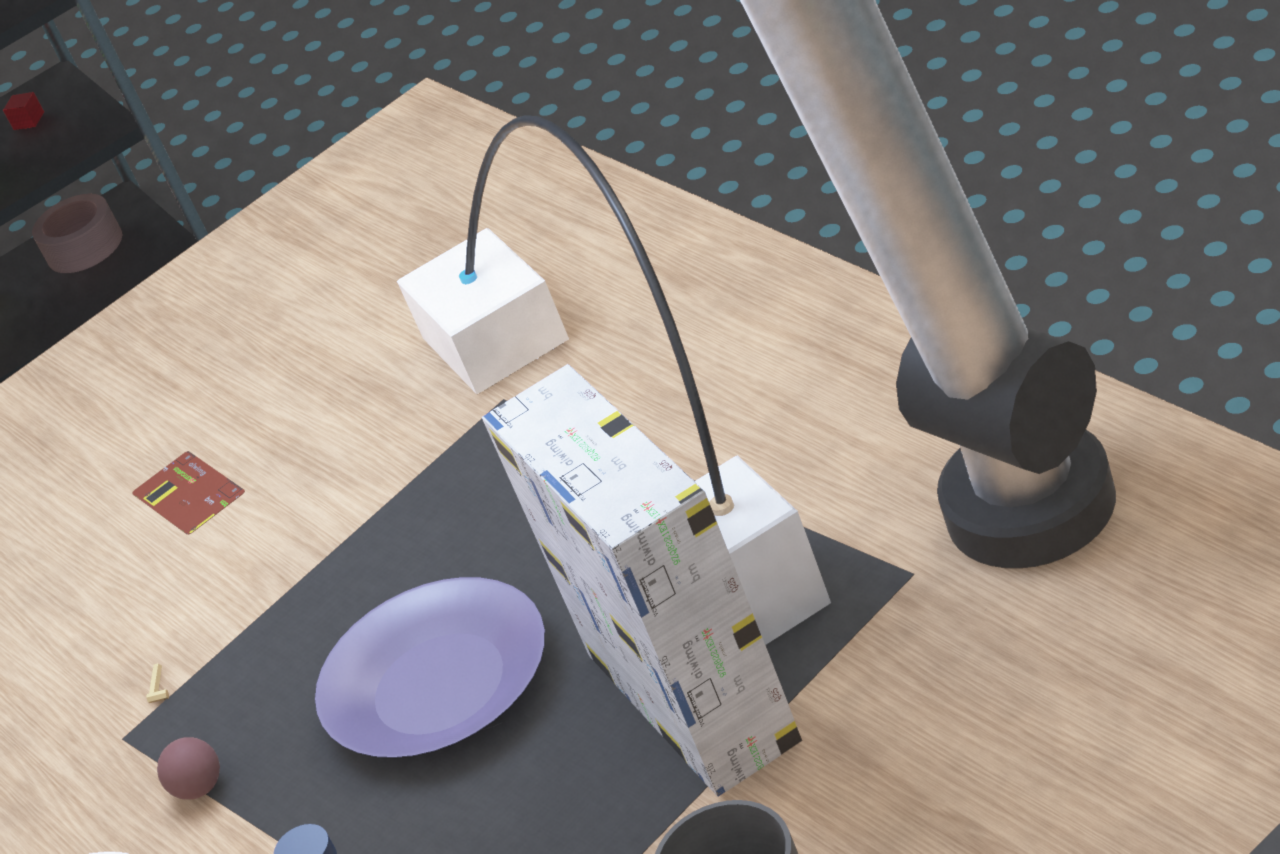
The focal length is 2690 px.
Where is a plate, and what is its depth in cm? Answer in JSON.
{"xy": [429, 667], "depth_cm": 175.4}
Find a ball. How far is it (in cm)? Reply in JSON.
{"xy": [188, 768], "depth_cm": 170.8}
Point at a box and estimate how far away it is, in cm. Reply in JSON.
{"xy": [645, 577], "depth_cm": 148.9}
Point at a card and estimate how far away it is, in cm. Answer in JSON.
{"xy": [188, 492], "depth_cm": 198.6}
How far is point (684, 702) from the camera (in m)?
1.55
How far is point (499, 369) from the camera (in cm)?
196.6
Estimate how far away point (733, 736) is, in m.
1.58
